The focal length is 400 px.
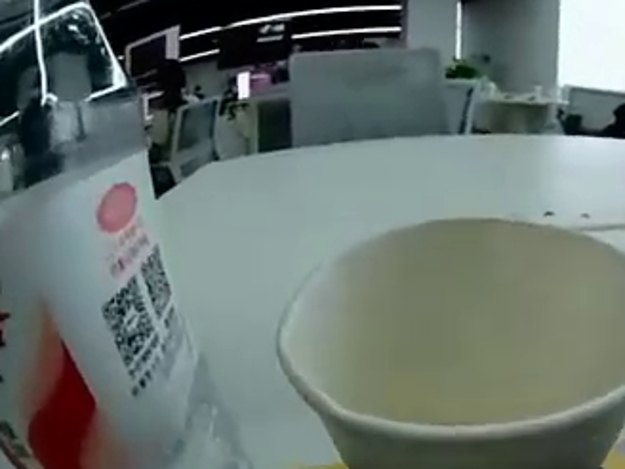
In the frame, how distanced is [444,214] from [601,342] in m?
0.281

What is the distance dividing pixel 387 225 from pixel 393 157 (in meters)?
0.321

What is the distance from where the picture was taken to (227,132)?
336.6cm

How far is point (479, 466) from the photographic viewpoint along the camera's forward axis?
0.046 metres

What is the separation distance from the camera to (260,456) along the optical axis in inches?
5.31

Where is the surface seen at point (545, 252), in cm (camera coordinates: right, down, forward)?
(5.6, 0.3, 8.5)

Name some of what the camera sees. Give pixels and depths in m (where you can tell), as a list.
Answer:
- bottle [54,285]
- paper cup [477,372]: 0.097 m

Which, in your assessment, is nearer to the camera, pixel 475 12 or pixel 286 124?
pixel 286 124

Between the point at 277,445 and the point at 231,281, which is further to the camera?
the point at 231,281

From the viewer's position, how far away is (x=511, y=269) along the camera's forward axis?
0.299 ft

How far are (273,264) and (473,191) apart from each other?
0.233 m

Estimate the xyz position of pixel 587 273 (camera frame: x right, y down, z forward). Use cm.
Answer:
(6.2, 0.8, 7.6)

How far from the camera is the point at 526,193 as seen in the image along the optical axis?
0.378 m

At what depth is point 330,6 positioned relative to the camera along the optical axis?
5.316 metres

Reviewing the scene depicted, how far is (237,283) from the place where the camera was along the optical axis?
27.8cm

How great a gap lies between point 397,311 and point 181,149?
2.692 meters

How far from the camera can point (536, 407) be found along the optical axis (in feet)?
0.283

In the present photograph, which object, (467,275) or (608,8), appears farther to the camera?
(608,8)
